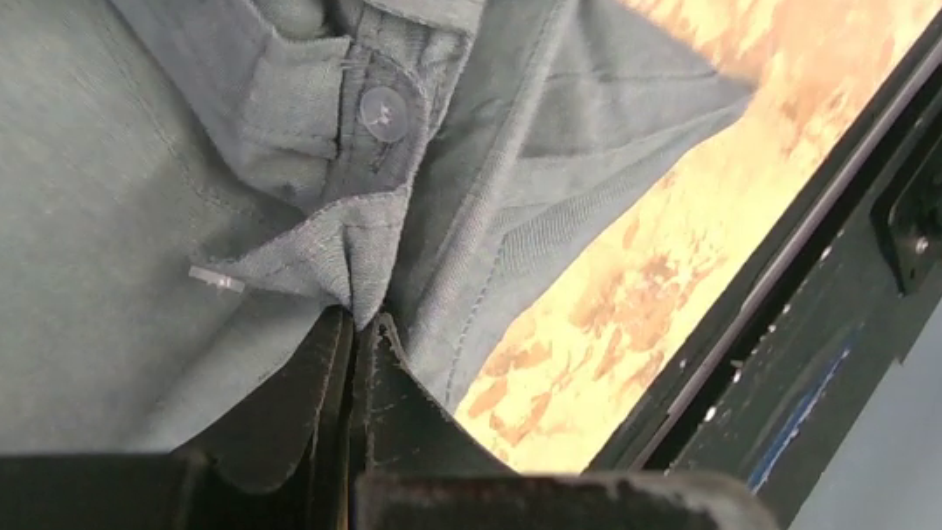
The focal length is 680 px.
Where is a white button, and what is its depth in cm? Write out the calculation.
Pixel: (381, 109)
Edges: (383, 86), (383, 140)
Apparent size = 140 − 86 = 54 px
Real size ≈ 1.1 cm
Distance = focal length × real size / apparent size = 680 × 1.1 / 54 = 13.9 cm
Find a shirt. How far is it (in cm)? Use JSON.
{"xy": [212, 65], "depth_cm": 14.8}
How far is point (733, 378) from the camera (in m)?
0.327
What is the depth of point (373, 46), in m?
0.144
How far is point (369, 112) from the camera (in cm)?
14.7
